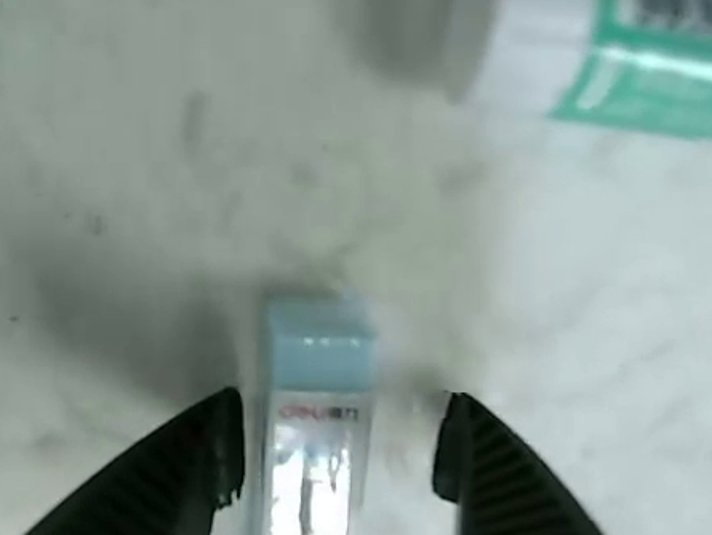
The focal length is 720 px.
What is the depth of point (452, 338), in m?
0.132
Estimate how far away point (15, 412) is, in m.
0.124
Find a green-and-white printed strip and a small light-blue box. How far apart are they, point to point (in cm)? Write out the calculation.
Green-and-white printed strip: at (693, 36), depth: about 10.4 cm
Small light-blue box: at (309, 471), depth: about 12.3 cm
Gap across the image: about 8.6 cm
Depth gap = 12.3 - 10.4 = 1.9 cm
Straight-line distance = sqrt(gap across the image^2 + depth gap^2) = sqrt(8.6^2 + 1.9^2) = 8.8 cm
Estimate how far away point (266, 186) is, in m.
0.119
